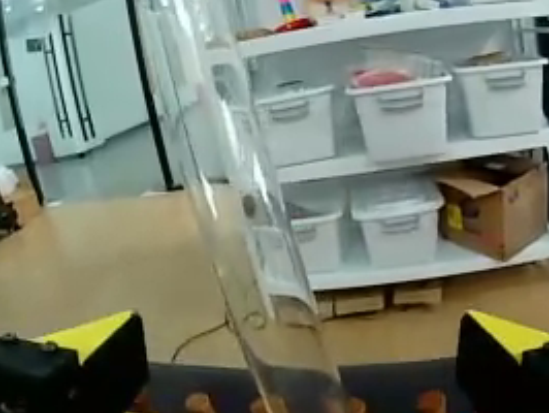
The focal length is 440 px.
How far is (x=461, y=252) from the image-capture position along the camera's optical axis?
1440mm

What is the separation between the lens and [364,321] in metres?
1.500

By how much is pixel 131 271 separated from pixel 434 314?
158.6cm

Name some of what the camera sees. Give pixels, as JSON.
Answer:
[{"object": "clear test tube", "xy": [228, 160]}]

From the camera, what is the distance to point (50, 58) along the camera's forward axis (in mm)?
3655

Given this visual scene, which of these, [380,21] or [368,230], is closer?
[380,21]

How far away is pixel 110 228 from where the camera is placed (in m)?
3.013

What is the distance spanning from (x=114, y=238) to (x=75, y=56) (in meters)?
1.909

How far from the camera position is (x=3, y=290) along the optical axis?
2.312 meters

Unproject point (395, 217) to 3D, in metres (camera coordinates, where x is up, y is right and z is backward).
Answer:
(-0.040, 0.389, -1.378)

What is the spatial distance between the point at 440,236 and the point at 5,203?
3.500m

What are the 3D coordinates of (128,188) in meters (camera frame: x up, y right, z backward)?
(0.141, -1.326, -3.826)

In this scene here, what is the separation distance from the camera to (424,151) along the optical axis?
1.215 metres

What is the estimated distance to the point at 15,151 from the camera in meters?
4.033

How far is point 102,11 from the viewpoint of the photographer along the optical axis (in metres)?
3.344

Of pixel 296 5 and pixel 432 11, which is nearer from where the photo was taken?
pixel 432 11

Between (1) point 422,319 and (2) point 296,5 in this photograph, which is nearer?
(1) point 422,319

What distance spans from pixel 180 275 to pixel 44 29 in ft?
9.941
